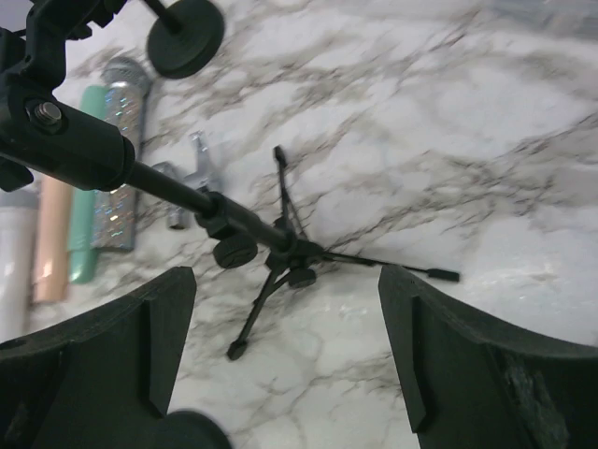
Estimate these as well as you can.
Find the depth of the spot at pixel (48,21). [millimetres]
145 millimetres.
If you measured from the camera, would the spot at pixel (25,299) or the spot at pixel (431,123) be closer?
The spot at pixel (431,123).
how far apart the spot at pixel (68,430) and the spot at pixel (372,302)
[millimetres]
248 millimetres.
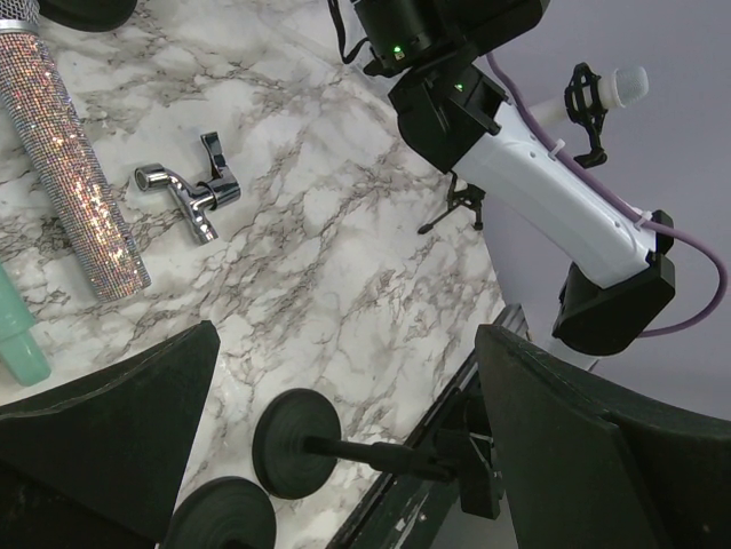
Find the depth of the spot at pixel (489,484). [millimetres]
312 millimetres.
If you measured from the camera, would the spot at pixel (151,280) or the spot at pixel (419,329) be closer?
The spot at pixel (151,280).
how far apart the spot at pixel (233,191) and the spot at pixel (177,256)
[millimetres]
79 millimetres.
